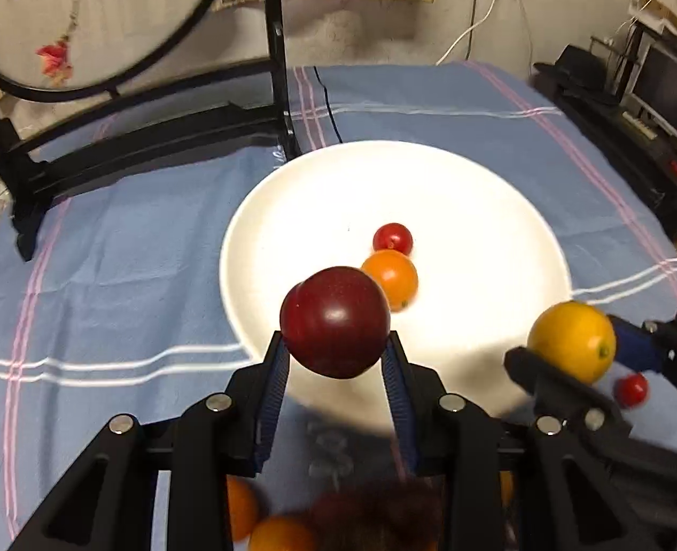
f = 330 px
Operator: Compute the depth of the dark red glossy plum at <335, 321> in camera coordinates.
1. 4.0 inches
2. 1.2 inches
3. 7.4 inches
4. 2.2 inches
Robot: 1
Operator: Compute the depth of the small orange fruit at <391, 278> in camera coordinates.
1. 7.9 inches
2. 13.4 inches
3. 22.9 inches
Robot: 1
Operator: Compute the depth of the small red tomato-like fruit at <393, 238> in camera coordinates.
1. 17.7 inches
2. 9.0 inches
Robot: 2
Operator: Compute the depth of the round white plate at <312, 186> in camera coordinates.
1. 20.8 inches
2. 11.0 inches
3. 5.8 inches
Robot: 2
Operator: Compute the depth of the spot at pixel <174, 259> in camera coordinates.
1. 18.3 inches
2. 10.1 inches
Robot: 2
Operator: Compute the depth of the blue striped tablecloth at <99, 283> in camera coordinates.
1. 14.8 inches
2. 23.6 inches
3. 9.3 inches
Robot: 3
